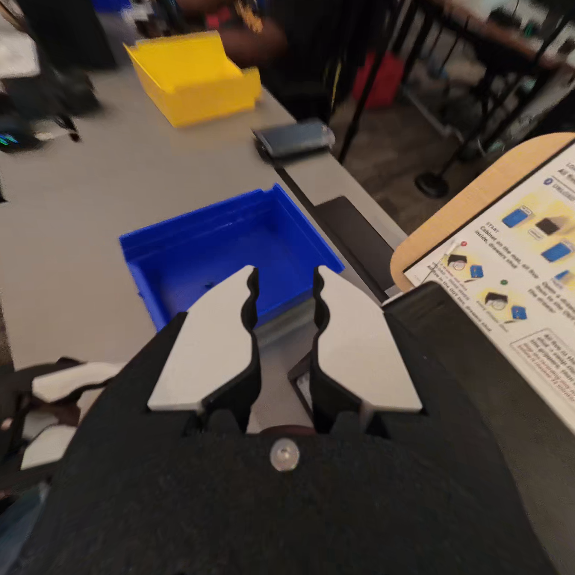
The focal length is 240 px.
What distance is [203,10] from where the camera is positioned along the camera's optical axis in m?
0.883

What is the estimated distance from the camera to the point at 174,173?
566 mm

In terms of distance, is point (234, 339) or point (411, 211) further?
point (411, 211)

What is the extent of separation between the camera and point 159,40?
71.5 cm

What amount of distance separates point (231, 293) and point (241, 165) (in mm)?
598

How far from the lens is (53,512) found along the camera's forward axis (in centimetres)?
4.5

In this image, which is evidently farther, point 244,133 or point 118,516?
point 244,133

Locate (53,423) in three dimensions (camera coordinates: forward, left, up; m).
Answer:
(0.242, 0.234, -0.137)

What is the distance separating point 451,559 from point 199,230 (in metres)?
0.457

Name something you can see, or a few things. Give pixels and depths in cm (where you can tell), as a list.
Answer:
- instruction board (510, 273): 28.6 cm
- yellow bin (193, 78)

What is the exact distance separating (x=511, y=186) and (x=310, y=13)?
0.913 meters

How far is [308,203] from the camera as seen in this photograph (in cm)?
58.1

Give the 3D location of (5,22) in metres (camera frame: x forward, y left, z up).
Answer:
(0.763, 0.892, 0.838)

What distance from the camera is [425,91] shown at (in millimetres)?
2407

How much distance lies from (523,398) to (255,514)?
0.287 m

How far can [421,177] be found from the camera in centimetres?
174.0

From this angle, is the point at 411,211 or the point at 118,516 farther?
the point at 411,211

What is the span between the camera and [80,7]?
0.616m
